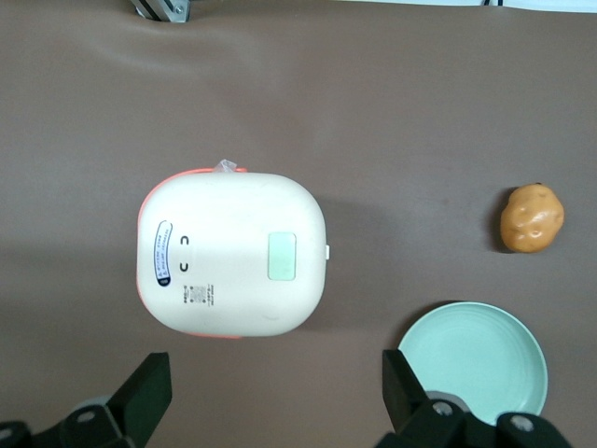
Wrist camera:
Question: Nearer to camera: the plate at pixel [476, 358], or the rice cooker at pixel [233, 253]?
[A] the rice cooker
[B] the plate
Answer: A

